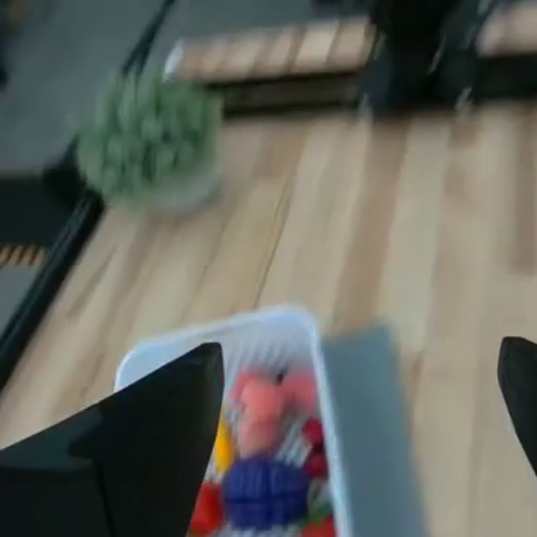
Can you tell me how I should move the hand, sideways, vertically and forward or back, to get to the red fruit at 207,515?
A: 0.082 meters left, then 0.206 meters down, then 0.155 meters forward B: 0.082 meters right, then 0.206 meters down, then 0.155 meters forward C: 0.082 meters left, then 0.206 meters up, then 0.155 meters forward D: 0.082 meters right, then 0.206 meters up, then 0.155 meters forward

A: 0.082 meters left, then 0.206 meters down, then 0.155 meters forward

